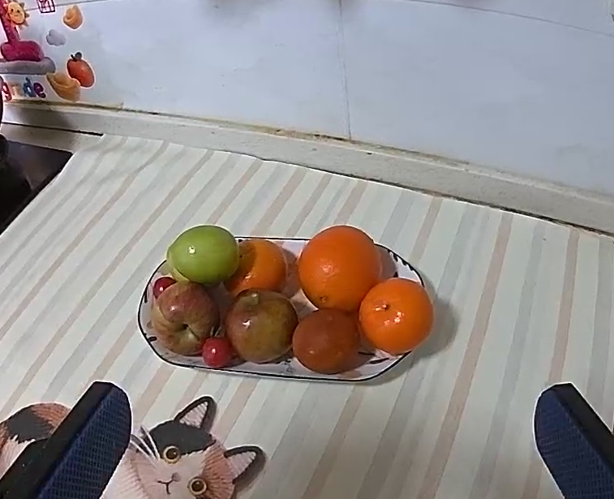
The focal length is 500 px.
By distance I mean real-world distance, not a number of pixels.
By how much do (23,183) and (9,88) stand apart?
0.874 ft

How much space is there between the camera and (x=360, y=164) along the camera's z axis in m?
0.605

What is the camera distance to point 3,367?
478mm

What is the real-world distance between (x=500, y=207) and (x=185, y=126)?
1.440ft

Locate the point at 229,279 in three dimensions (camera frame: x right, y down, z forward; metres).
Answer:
(-0.072, 0.028, 0.463)

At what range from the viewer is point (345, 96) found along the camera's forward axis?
0.558 metres

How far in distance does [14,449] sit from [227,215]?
36.5 cm

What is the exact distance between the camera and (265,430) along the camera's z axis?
0.412 m

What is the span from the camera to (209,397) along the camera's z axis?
0.439 m

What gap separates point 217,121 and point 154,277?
0.263m

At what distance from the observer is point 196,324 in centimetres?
42.9

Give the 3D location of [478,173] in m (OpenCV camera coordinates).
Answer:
(0.195, -0.087, 0.543)

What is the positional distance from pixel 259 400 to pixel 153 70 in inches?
18.52

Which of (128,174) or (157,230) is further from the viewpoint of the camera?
(128,174)

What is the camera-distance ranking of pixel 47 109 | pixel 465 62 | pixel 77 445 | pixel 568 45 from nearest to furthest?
1. pixel 77 445
2. pixel 568 45
3. pixel 465 62
4. pixel 47 109

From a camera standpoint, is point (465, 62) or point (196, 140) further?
point (196, 140)

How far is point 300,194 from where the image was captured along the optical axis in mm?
612

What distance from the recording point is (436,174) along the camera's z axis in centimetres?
56.9

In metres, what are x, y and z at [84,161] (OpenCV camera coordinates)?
(-0.346, -0.135, 0.719)

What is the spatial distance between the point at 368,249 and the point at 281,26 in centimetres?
27.3

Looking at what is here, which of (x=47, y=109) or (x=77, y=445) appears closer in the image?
(x=77, y=445)

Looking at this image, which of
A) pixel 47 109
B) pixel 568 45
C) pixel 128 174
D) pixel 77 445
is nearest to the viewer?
pixel 77 445

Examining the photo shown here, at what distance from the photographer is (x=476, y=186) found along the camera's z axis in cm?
55.5
